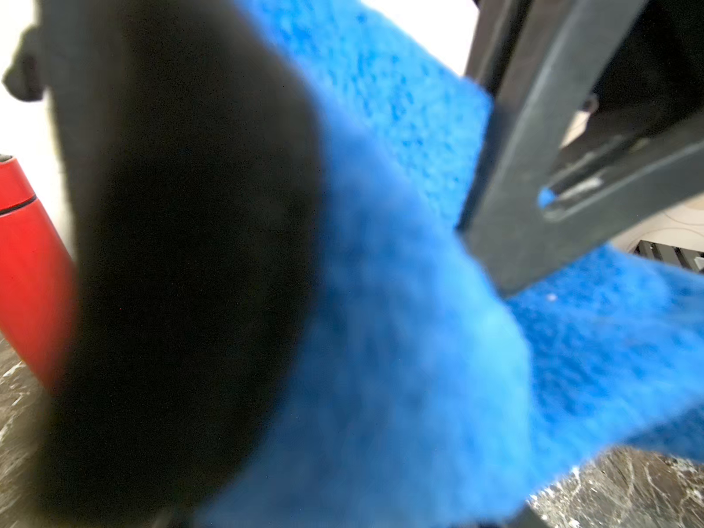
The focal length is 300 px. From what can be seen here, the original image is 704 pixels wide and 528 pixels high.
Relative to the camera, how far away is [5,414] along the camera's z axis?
271 mm

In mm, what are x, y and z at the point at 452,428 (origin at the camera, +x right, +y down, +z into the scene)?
(13, 21, 42)

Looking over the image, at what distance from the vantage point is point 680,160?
56mm

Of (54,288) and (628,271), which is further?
(54,288)

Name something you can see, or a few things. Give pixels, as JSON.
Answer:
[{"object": "blue cloth", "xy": [413, 366]}]

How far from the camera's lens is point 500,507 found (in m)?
0.043

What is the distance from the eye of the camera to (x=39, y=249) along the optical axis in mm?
212

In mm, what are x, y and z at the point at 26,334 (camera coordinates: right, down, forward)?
(-269, 54, 223)

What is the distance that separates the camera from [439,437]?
0.041 metres

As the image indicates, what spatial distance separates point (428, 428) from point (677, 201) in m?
0.060

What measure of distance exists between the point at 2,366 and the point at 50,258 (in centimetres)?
22.3

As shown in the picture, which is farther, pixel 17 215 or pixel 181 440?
pixel 17 215

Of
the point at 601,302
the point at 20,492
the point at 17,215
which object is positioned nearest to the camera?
the point at 601,302

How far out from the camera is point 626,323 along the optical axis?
5.9 cm

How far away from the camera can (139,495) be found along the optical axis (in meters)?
0.043

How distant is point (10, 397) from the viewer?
0.933 ft

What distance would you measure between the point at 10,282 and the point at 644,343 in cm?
34.4

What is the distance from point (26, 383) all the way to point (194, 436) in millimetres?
433
